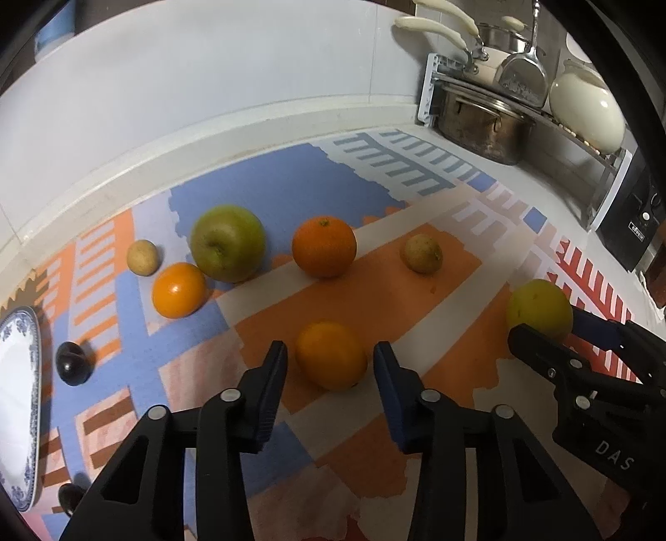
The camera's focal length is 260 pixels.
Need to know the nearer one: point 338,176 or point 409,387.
point 409,387
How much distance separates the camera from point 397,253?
18 centimeters
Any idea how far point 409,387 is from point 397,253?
12 centimeters
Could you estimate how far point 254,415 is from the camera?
7 centimeters
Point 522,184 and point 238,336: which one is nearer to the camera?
point 238,336
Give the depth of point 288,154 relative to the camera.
29 centimeters
